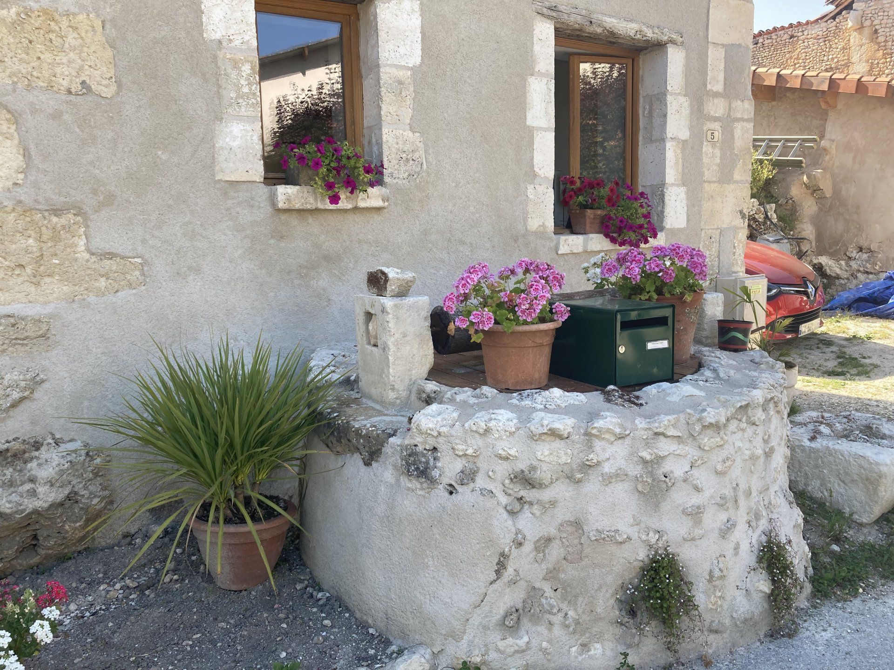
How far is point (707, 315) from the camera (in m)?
4.129
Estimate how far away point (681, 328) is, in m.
3.646
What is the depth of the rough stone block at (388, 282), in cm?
302.5
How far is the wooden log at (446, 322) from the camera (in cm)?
360.7
